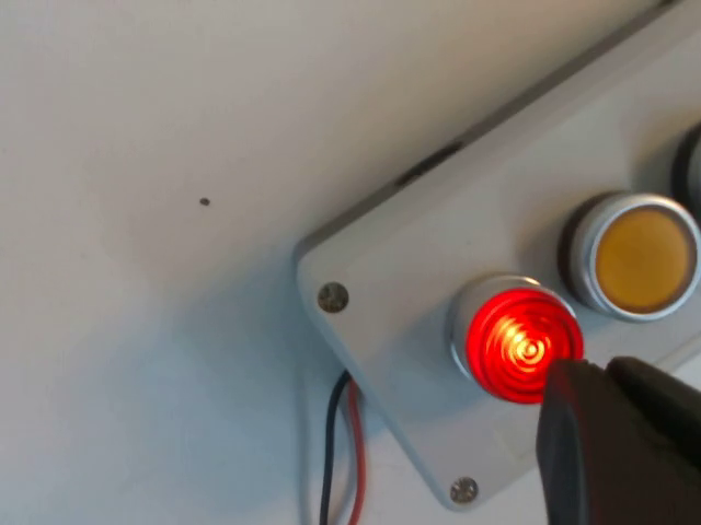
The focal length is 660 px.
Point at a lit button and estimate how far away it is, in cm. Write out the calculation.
Location: (523, 343)
Endpoints: (472, 377), (550, 291)
Apparent size = sqrt((550 - 472)^2 + (377 - 291)^2) = 116 px
Physical size ≈ 2.4 cm
Distance from the camera = focal length * physical size / apparent size = 660 * 2.4 / 116 = 13.7 cm
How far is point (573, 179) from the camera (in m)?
0.15
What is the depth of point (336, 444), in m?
0.22
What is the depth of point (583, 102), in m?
0.15
